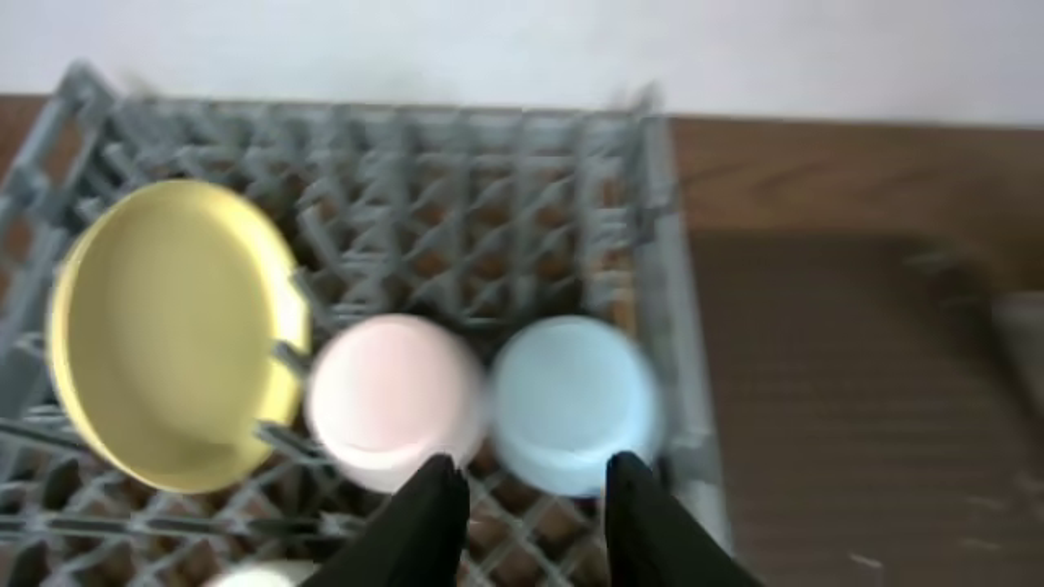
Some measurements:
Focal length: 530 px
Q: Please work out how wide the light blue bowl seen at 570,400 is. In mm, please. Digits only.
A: 105
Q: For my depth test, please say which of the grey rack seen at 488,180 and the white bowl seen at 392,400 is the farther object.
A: grey rack
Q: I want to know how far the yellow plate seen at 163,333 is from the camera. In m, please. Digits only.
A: 0.312
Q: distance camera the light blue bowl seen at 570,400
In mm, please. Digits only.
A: 323
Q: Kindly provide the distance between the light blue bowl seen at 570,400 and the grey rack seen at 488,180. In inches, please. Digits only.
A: 10.3
